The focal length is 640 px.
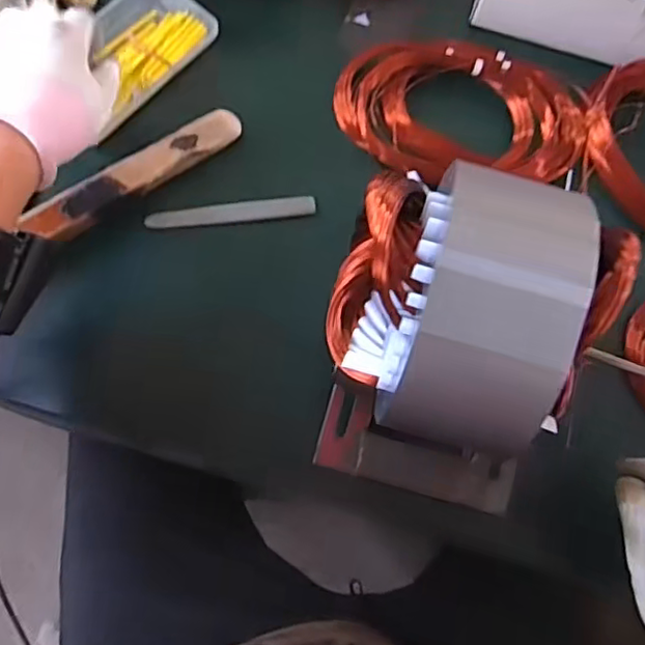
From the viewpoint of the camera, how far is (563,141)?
533 mm

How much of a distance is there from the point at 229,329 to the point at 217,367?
3.2cm

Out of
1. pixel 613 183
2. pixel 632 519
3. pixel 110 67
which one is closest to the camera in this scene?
pixel 632 519

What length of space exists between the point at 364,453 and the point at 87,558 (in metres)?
0.331

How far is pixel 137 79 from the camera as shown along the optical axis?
20.70 inches

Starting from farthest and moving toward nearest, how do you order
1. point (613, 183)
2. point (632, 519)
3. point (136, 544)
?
point (136, 544) → point (613, 183) → point (632, 519)

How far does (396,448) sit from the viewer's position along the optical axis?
0.437m

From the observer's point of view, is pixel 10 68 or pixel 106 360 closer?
pixel 10 68

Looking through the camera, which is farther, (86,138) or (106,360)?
(106,360)

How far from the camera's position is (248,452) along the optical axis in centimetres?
50.9

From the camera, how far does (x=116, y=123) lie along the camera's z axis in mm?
523

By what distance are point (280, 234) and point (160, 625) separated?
1.180ft

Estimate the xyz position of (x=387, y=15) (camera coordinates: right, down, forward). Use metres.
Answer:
(0.058, -0.274, 0.573)

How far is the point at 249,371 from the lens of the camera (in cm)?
51.8

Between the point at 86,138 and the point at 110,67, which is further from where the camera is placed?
the point at 110,67

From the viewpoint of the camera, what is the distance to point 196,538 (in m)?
0.609

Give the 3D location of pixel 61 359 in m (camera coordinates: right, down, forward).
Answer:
(-0.193, 0.027, 0.474)

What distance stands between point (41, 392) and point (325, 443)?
0.688ft

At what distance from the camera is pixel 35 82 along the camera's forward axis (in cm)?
40.3

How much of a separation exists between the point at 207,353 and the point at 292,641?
250 millimetres

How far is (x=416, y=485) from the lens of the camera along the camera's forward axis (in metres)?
0.428

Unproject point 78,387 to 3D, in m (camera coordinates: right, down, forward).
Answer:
(-0.181, 0.048, 0.476)

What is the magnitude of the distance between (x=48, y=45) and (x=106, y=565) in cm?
44.6
